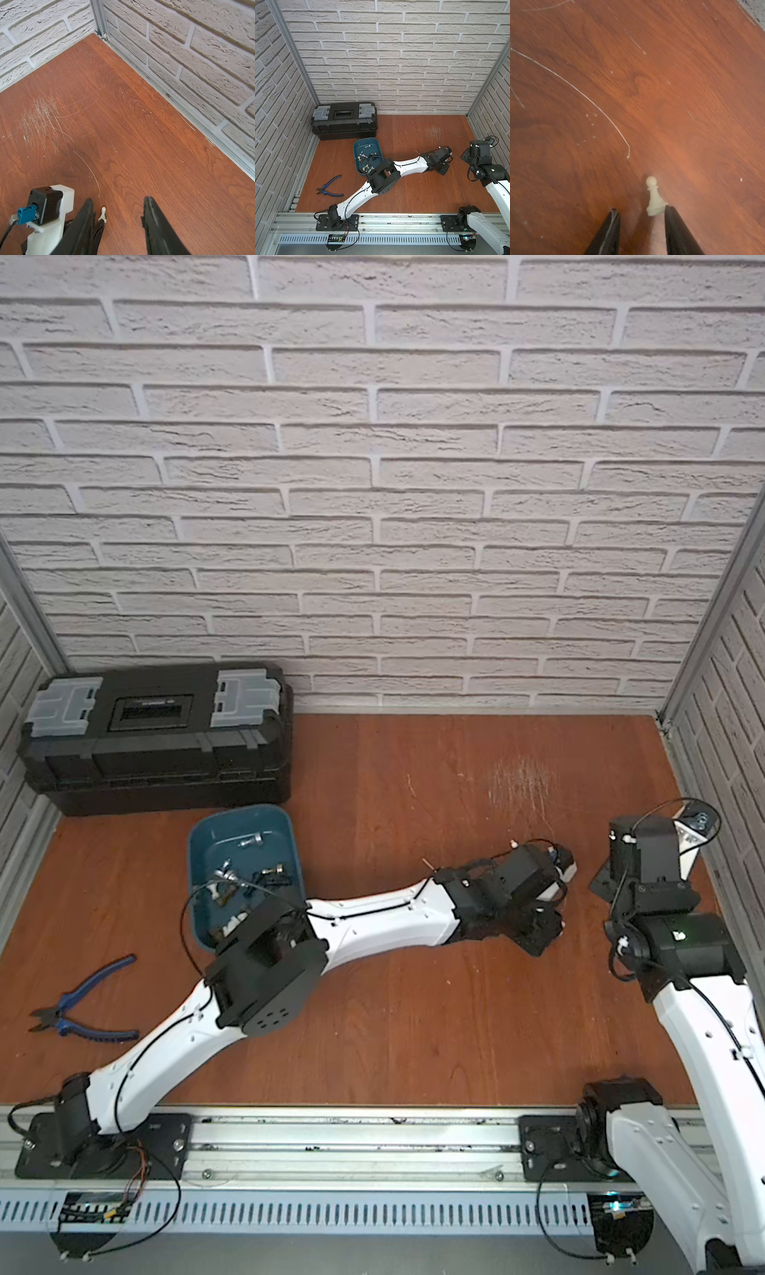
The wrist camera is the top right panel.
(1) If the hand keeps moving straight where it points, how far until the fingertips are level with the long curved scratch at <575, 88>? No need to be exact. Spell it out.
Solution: two inches
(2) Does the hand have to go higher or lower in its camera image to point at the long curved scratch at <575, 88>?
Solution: up
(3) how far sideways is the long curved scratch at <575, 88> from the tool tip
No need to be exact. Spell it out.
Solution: left by two inches
